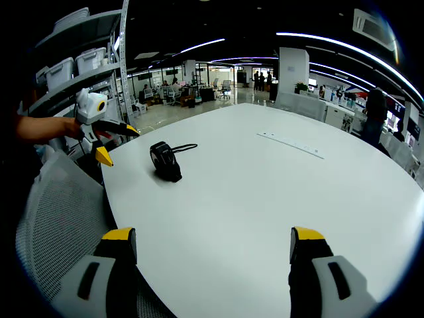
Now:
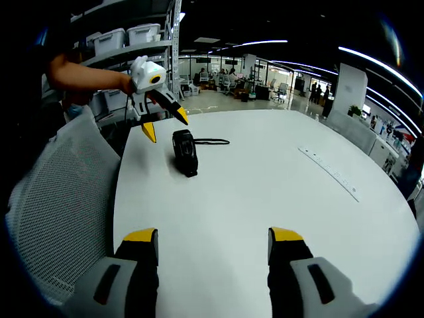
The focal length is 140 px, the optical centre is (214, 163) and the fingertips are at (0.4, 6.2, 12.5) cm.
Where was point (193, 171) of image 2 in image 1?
[179, 175]
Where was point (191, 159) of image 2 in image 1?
[173, 166]
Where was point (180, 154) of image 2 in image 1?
[163, 163]
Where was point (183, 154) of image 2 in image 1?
[166, 162]
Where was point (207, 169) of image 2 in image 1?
[189, 172]
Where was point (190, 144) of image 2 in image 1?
[170, 152]
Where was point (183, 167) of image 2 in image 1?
[167, 175]
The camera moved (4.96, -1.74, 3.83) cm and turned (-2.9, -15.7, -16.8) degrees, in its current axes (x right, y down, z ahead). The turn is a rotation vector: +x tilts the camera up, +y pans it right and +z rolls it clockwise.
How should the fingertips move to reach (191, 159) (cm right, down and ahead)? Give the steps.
Same point in image 1: (173, 166)
Lens distortion: small
With the camera's turn undone = (173, 166) rotated by (2.9, 15.7, 16.8) degrees = (214, 153)
Shift in x = 214 - 191 = 23 px
Pixels from centre = 214 - 214 = 0 px
Depth = (focal length × move right - pixels from centre × move ahead) / shift = (140 × 4.96 - 0 × 3.83) / 23 = (694.4 - 0) / 23 = 694.4 / 23 = 30.2 cm
Right of the camera = (x - centre x) × depth / focal length = (191 - 214) × 30.2 / 140 = -5.0 cm
Down from the camera = (y - centre y) × depth / focal length = (159 - 163) × 30.2 / 140 = -0.9 cm
Offset = (right, down, depth) - fingertips = (-5.0, -0.9, 30.2) - (0.4, 6.2, 12.5) = (-5.4, -7.1, 17.7) cm
Between the fingers? no
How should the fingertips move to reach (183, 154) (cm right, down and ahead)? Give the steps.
Same point in image 1: (166, 162)
Lens distortion: too large to triangulate
Depth by eye ≈ 29.8 cm
Right of the camera ≈ -6.6 cm
Down from the camera ≈ -2.2 cm
Offset = (right, down, depth) - fingertips = (-6.6, -2.2, 29.8) - (0.4, 6.2, 12.5) = (-7.0, -8.4, 17.3) cm
Between the fingers? no
